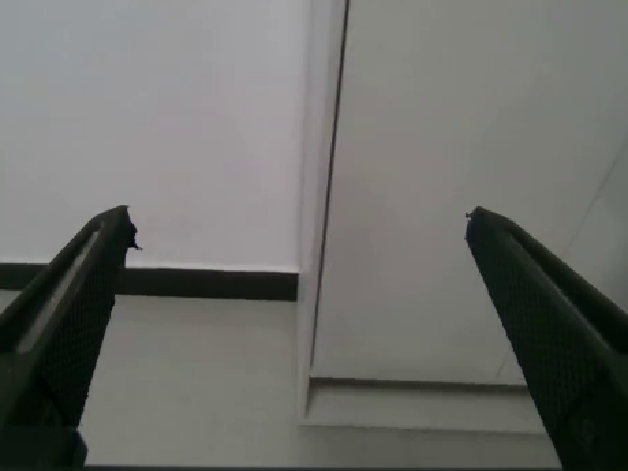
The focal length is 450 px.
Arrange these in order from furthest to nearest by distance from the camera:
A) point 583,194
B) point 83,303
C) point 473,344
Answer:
point 473,344 → point 583,194 → point 83,303

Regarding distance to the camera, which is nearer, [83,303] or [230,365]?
[83,303]

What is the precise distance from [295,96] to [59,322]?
496mm

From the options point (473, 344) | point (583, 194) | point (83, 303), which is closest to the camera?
point (83, 303)

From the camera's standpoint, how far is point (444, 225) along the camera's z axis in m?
0.39

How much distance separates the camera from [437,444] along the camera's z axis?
59.4cm

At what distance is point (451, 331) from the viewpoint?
479 mm

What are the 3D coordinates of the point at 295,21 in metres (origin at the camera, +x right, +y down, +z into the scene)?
(-0.022, -0.238, 0.492)

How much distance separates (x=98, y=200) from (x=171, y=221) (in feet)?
0.35

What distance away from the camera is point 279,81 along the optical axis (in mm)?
528

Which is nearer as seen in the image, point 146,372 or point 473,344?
point 473,344

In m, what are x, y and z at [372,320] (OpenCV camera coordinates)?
(0.057, 0.085, 0.457)

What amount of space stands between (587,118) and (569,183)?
0.182 feet

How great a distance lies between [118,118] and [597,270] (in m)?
0.55

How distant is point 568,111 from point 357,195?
157 mm

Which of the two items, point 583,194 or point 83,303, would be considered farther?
point 583,194

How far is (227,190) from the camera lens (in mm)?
610

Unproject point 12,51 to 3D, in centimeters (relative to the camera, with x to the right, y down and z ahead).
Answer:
(-35.5, -21.8, 48.5)

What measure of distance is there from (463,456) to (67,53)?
2.290 feet

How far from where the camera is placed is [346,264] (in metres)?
0.41

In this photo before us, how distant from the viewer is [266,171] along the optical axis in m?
0.59

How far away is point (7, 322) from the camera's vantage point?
0.08m

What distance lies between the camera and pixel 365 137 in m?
0.33
